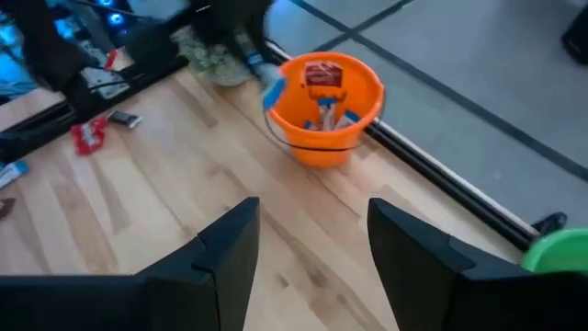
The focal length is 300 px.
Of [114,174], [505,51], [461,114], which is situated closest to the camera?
[114,174]

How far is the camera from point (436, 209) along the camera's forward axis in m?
0.455

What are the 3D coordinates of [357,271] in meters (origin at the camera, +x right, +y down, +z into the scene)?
(0.091, 0.151, 0.415)

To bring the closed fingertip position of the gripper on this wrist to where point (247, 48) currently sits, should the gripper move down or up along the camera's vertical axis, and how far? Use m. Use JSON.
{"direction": "up", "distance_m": 0.129}

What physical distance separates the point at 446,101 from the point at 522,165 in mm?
498

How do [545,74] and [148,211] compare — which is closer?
[148,211]

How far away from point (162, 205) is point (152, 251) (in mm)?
77

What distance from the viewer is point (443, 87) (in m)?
1.740

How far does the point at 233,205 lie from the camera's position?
48.5 cm

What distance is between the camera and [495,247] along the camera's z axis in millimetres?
418

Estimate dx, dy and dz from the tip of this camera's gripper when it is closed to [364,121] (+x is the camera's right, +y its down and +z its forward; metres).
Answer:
(0.082, -0.072, 0.278)

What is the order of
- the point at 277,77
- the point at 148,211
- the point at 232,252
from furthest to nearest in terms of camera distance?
the point at 148,211, the point at 277,77, the point at 232,252

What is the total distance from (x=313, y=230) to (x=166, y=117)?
37.8 cm

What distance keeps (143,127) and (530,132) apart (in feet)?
5.849

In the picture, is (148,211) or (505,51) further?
(505,51)

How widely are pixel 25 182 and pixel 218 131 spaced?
0.362 m

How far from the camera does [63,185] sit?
53.1 centimetres

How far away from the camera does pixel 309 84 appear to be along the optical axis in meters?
0.500

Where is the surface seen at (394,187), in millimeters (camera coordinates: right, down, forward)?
(164, 39, 481)

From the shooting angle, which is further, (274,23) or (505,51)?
(274,23)

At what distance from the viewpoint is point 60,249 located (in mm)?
465

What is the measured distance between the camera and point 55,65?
0.503 metres

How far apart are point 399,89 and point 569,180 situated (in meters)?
0.916

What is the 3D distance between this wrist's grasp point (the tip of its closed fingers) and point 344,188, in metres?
0.385

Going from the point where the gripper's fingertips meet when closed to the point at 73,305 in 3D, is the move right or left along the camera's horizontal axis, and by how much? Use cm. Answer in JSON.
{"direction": "left", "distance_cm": 3.6}

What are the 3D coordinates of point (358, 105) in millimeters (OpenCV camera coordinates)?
(107, -93, 483)

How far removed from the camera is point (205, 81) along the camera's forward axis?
0.654m
